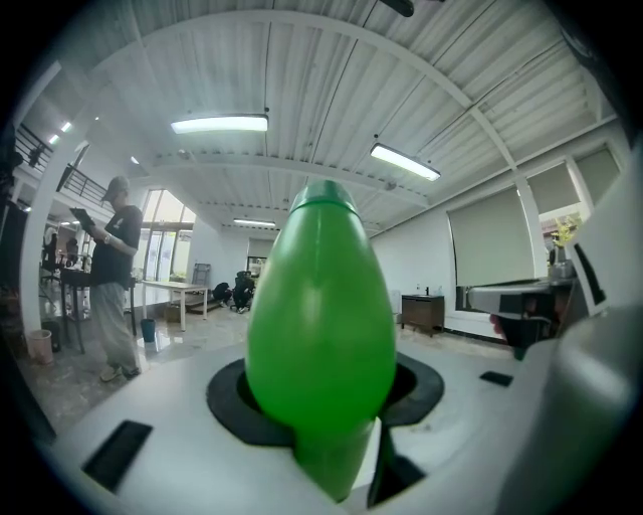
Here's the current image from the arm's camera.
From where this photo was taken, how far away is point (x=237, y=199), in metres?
Roughly 3.491 m.
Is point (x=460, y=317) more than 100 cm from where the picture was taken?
Yep.
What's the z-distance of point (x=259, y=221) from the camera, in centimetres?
Roughly 416.3 cm.
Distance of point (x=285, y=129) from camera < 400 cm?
Yep.
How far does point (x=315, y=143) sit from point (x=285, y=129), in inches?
Roughly 18.8 in.
